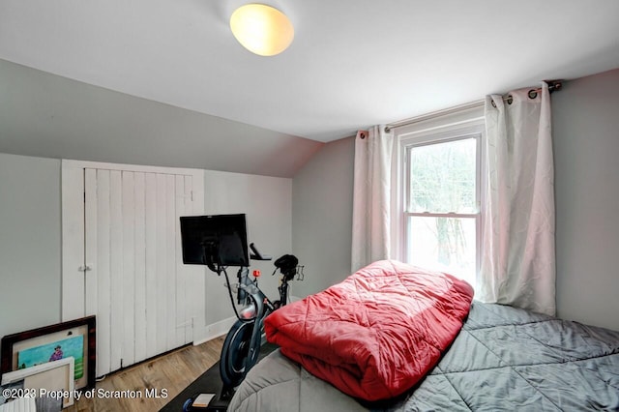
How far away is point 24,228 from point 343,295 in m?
2.37

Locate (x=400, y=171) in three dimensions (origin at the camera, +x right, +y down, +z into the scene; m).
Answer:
(0.95, -0.36, 2.47)

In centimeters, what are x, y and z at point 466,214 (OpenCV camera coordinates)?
(136, 7, 206)

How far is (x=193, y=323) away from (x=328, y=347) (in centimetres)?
214

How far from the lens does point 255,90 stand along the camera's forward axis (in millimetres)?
1657

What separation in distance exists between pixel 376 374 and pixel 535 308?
153 cm

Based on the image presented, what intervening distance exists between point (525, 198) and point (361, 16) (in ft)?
5.50

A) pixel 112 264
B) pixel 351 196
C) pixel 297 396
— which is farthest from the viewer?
pixel 351 196

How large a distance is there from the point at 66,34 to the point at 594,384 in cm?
273

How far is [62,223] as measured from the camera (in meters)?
1.88

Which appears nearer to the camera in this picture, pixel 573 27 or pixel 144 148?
pixel 573 27

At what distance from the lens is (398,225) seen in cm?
246

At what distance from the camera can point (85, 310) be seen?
198 cm

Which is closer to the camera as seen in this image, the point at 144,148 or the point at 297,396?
the point at 297,396

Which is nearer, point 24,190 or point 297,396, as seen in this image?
point 297,396

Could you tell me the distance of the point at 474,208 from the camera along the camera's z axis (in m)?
2.03

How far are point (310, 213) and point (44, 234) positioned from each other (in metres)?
2.51

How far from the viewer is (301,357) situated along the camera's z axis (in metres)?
1.12

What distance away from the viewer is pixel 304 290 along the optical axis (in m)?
3.32

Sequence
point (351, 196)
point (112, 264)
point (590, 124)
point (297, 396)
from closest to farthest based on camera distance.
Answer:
point (297, 396) → point (590, 124) → point (112, 264) → point (351, 196)

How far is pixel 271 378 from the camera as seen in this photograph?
106cm

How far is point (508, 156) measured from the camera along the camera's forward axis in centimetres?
177

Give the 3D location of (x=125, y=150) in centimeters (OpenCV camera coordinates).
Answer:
(-158, -48, 204)
